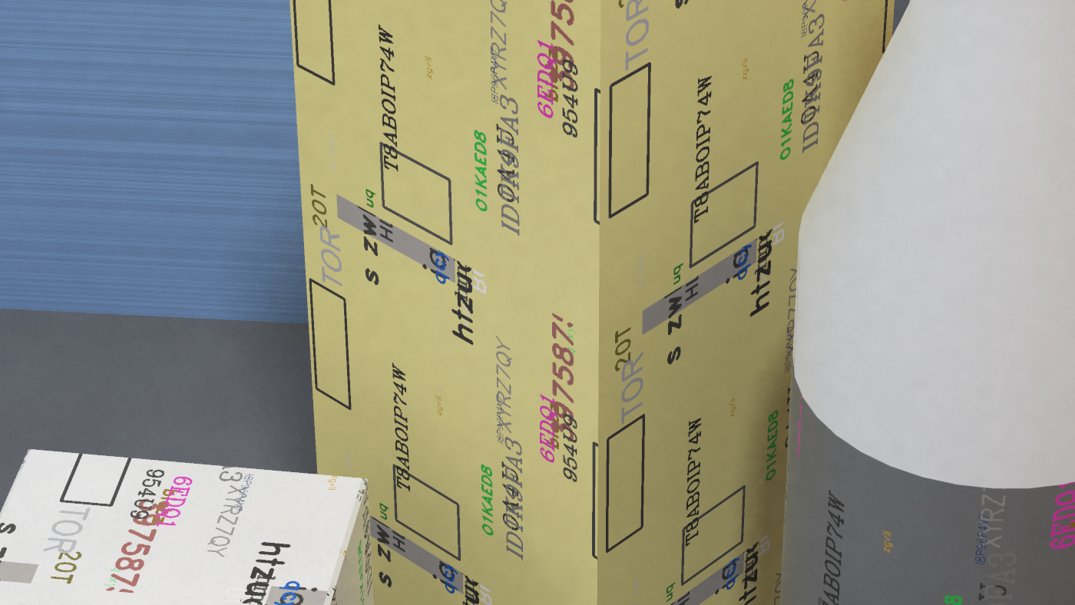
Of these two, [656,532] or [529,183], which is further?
[656,532]

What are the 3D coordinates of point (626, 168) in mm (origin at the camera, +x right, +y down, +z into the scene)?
(14, -20, 491)

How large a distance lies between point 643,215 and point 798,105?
0.122 feet

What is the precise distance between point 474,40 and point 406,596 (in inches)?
4.95

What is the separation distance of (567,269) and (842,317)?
52 millimetres

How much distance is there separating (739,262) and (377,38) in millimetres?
70

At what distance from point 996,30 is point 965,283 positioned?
37mm

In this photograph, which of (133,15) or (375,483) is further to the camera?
(133,15)

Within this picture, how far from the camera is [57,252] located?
69.6cm

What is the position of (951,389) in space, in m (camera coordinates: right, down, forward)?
(0.059, 0.012, 0.462)

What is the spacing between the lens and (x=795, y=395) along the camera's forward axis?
0.49 metres

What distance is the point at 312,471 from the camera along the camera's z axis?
65.9 cm

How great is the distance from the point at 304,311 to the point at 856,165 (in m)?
0.25

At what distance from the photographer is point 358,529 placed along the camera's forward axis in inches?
21.09

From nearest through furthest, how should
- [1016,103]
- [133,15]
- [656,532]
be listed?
[1016,103]
[656,532]
[133,15]

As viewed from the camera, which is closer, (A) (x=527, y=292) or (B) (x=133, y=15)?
(A) (x=527, y=292)

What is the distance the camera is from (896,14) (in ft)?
2.65

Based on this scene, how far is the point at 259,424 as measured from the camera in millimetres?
672

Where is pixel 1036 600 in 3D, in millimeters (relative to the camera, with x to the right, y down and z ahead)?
(75, 45, 484)

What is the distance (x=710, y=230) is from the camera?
0.52 metres

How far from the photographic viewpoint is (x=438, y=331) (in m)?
0.54

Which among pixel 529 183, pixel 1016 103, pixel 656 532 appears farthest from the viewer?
pixel 656 532

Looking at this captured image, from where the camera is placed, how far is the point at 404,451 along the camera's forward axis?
55.8cm
